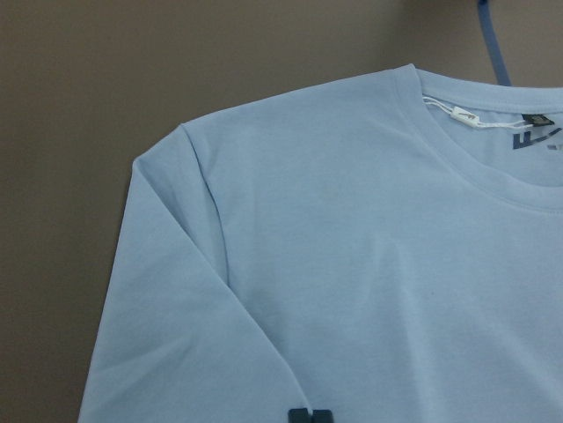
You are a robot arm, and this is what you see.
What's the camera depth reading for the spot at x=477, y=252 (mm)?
234 mm

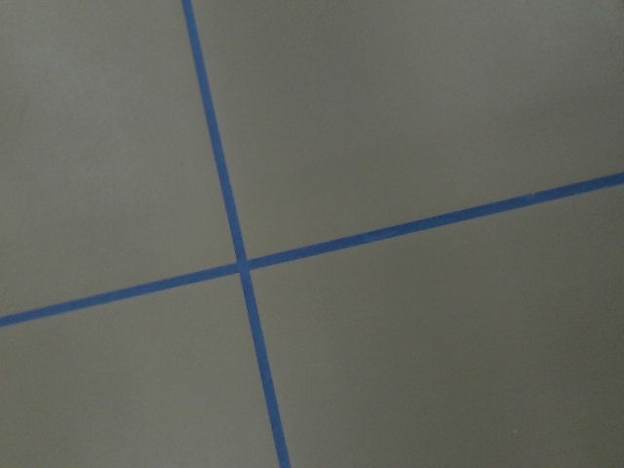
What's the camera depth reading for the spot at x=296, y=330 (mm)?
423 mm

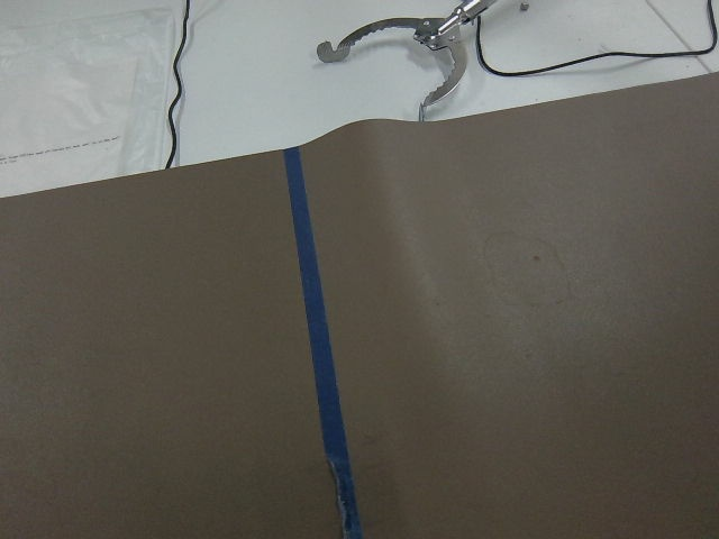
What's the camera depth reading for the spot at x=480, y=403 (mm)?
238 mm

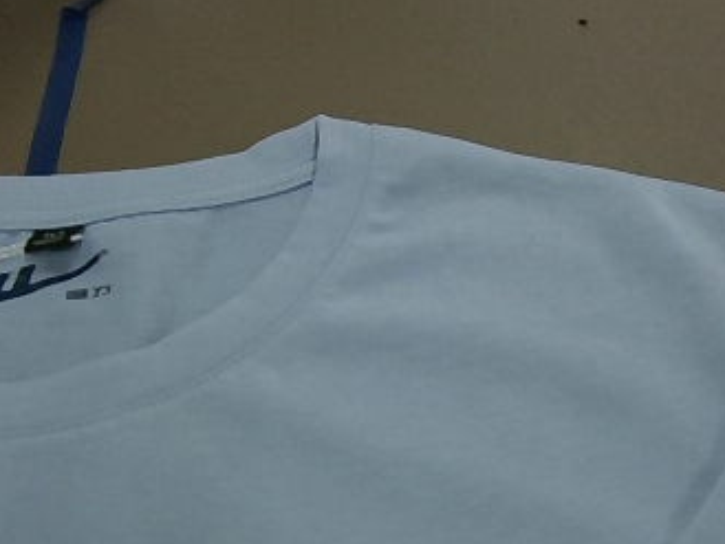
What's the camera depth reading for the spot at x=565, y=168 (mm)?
325 mm

